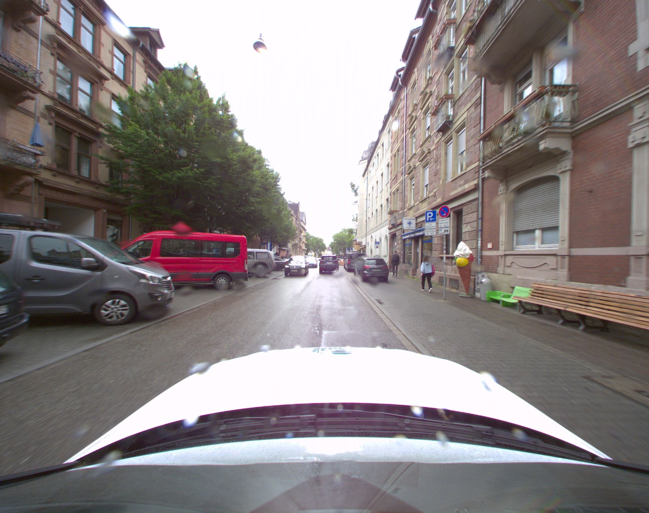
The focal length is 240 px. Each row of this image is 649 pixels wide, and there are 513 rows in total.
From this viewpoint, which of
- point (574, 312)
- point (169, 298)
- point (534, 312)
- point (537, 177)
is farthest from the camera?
point (537, 177)

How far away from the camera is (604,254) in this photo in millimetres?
5017

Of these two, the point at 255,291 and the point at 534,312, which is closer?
the point at 534,312

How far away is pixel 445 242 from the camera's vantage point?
1222 cm

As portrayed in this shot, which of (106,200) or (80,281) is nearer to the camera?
(80,281)

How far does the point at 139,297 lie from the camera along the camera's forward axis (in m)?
5.47

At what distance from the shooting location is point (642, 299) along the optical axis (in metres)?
4.22

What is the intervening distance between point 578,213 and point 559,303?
2.10m

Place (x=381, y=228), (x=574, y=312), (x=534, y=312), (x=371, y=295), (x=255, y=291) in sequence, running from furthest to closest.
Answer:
(x=381, y=228)
(x=255, y=291)
(x=371, y=295)
(x=534, y=312)
(x=574, y=312)

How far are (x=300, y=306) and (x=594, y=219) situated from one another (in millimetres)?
7306

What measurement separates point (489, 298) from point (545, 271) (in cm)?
196

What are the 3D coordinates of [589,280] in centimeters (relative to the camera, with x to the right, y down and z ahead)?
(570, 54, 531)

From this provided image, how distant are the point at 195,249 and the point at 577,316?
1224 centimetres

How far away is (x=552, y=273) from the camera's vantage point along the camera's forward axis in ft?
20.2

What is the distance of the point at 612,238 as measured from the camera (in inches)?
193

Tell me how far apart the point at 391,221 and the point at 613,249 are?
16157 mm

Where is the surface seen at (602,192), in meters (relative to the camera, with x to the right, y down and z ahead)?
(5.73, -1.29, 5.09)

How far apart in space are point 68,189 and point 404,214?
2069 centimetres

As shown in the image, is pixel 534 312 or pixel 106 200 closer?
pixel 534 312

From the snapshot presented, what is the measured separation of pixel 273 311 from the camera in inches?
260

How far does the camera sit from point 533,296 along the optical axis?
636 cm

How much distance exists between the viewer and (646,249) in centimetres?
434

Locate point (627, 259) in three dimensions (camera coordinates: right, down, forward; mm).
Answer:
(5682, 77, 4626)
